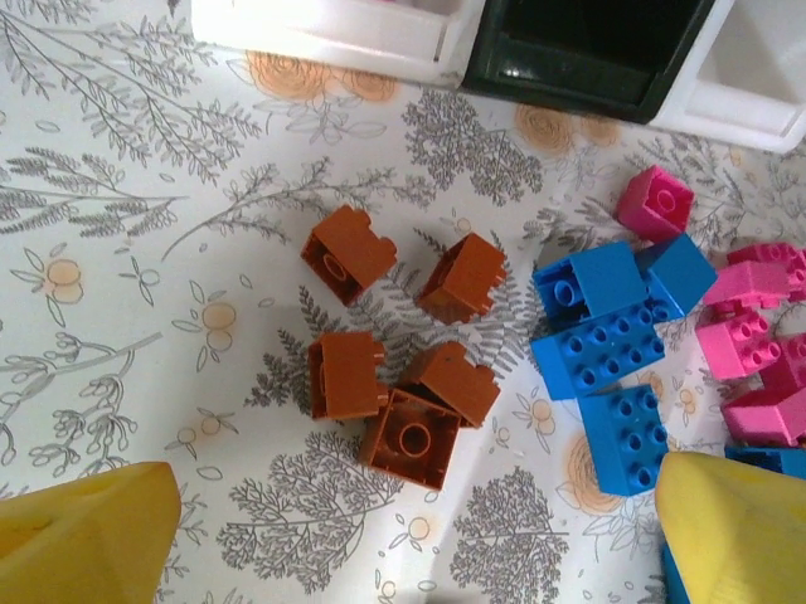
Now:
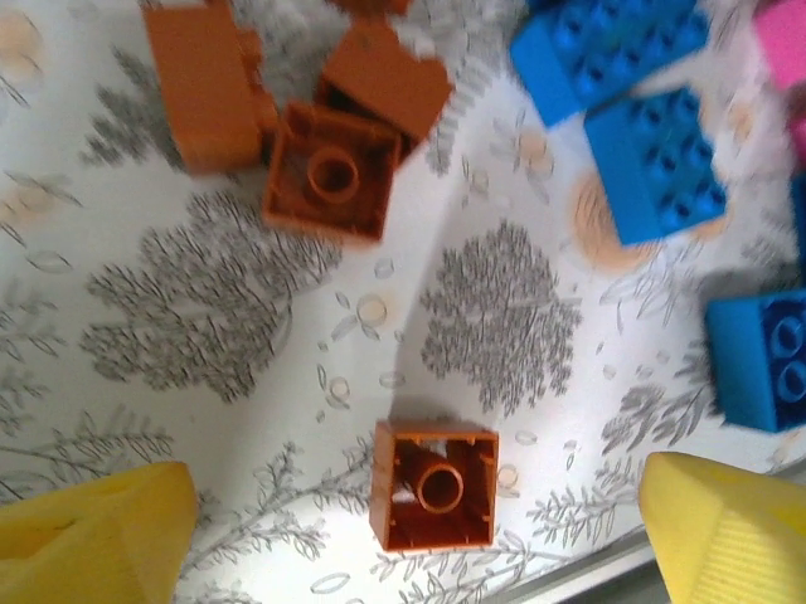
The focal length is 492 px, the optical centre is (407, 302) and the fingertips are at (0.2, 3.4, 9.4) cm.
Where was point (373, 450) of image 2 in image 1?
out of view
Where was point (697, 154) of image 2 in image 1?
[656, 434]
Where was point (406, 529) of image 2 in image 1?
out of view
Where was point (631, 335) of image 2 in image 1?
[605, 564]
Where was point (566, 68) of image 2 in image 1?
[569, 369]
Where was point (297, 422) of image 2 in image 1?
out of view
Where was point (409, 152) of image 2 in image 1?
[464, 427]
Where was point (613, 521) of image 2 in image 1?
out of view
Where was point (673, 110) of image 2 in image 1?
[640, 402]
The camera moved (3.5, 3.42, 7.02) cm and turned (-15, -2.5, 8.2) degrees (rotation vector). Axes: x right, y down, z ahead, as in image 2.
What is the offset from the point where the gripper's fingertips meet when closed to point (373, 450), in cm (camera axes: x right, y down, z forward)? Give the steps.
Same point in image 1: out of view, so can't triangulate
Estimated depth ≈ 14.8 cm
Right of the camera = (x − centre x) × depth / focal length = (373 − 407) × 14.8 / 492 = -1.0 cm
Down from the camera = (y − centre y) × depth / focal length = (450 − 302) × 14.8 / 492 = 4.5 cm
Offset = (right, down, depth) − fingertips = (-1.0, 4.5, 14.8) − (0.2, 3.4, 9.4) = (-1.2, 1.1, 5.4) cm
Between the fingers? no
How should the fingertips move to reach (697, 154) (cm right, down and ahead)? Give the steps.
Same point in image 1: (656, 434)
Lens distortion: small
Without the rotation = (656, 434) rotated by (15, 2.5, -8.2) degrees = (684, 266)
Parallax in y = 266 − 154 = 112 px
Pixels from centre = 266 − 302 = -36 px
Depth = (focal length × move down − pixels from centre × move ahead) / parallax = (492 × 3.42 − (-36) × 7.02) / 112 = (1682.64 − (-252.72)) / 112 = 1935.36 / 112 = 17.3 cm
Right of the camera ≈ 10.4 cm
Down from the camera ≈ -5.3 cm
Offset = (right, down, depth) − fingertips = (10.4, -5.3, 17.3) − (0.2, 3.4, 9.4) = (10.2, -8.7, 7.9) cm
Between the fingers? no
